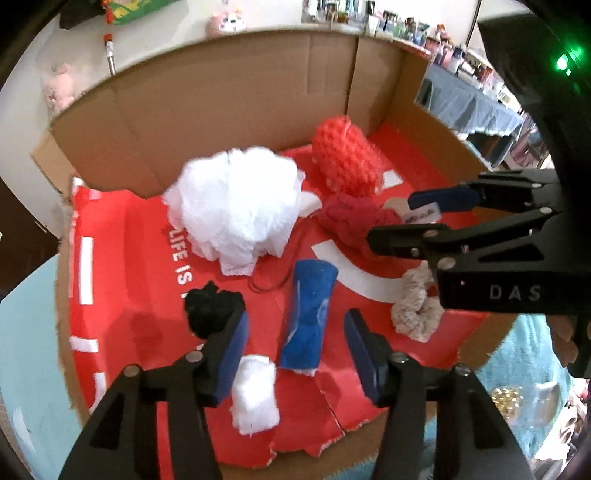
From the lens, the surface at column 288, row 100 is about 176 millimetres away.
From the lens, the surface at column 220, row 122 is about 169 millimetres away.
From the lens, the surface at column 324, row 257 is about 176 millimetres away.
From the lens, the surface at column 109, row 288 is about 129 millimetres away.
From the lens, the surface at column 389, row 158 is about 242 millimetres away.
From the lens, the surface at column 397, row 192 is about 219 millimetres away.
